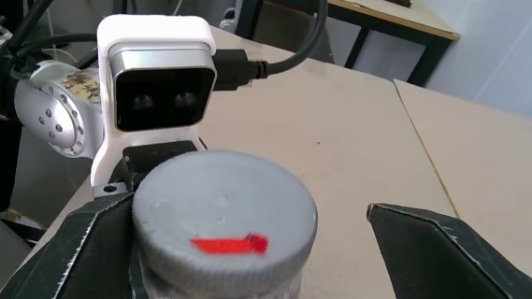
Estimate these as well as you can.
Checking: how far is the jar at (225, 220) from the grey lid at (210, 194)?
0.4 inches
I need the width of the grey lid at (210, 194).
1.8 inches
